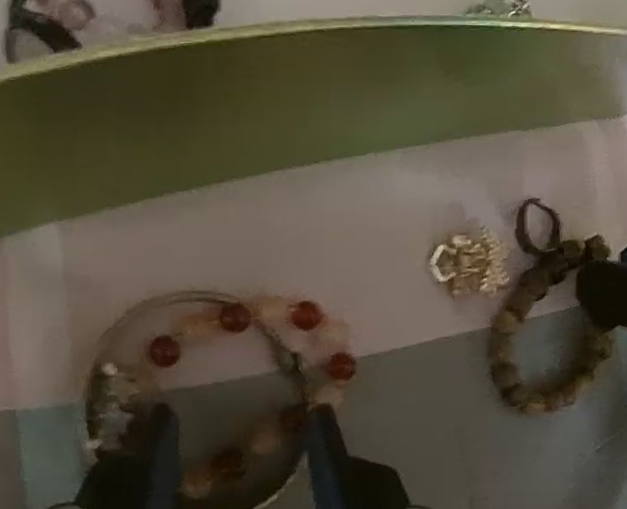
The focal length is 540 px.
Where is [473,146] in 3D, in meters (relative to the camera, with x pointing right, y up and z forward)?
(0.056, 0.037, 0.181)

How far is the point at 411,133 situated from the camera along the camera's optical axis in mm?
155

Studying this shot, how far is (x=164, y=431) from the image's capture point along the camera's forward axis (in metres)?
0.102

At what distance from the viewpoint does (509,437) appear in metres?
0.162

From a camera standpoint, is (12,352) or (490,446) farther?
(490,446)

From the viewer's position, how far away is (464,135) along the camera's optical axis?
17.6cm

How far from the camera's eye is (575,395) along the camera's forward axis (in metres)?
0.172

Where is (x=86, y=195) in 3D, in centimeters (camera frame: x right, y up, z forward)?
(-5.2, 1.4, 11.8)

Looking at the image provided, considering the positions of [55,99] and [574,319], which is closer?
[55,99]

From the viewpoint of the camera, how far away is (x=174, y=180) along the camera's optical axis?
0.421ft

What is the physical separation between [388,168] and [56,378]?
11.3cm

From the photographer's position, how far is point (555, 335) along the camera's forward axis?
0.177 metres

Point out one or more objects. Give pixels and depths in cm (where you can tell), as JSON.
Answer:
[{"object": "green box", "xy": [240, 144], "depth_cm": 12.0}, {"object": "silver bangle", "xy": [152, 307]}]

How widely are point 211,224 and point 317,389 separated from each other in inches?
2.07

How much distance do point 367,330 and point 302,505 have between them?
2.03 inches

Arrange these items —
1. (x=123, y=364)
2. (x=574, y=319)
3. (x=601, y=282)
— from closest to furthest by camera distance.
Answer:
(x=123, y=364) → (x=601, y=282) → (x=574, y=319)

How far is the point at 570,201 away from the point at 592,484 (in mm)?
107

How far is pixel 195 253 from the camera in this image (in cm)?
13.9
